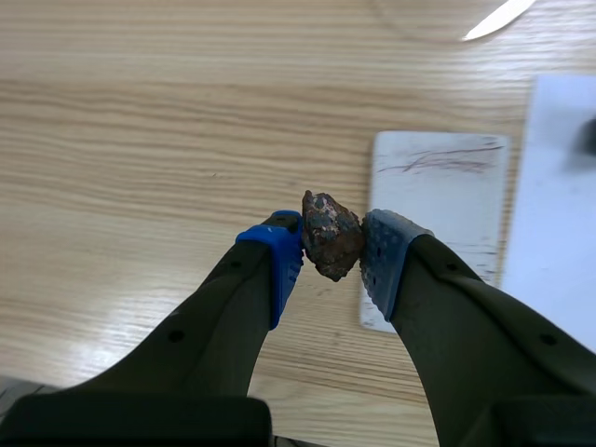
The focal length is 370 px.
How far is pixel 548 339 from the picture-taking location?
0.073 metres

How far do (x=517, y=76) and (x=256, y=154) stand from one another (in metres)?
0.134

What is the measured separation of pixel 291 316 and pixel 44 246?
0.557 feet

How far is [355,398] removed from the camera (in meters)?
0.201

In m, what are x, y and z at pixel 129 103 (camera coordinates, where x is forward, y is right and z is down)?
(0.215, -0.102, -0.075)

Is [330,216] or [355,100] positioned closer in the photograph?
[330,216]

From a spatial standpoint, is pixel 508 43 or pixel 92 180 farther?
pixel 92 180

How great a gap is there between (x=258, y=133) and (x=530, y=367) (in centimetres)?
16.8

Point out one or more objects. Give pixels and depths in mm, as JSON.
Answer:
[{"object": "mineral", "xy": [331, 236], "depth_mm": 125}, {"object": "table", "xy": [141, 122], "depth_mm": 215}]

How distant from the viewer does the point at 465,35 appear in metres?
0.176

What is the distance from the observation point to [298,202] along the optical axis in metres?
0.200

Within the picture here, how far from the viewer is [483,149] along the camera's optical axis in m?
0.166

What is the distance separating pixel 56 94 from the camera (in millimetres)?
225

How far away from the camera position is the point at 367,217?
0.439 feet

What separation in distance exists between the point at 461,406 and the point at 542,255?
12.0 cm

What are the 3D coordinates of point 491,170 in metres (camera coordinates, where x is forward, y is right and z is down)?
(0.166, 0.087, -0.027)

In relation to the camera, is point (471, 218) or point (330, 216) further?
point (471, 218)

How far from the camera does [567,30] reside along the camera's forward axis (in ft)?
0.547
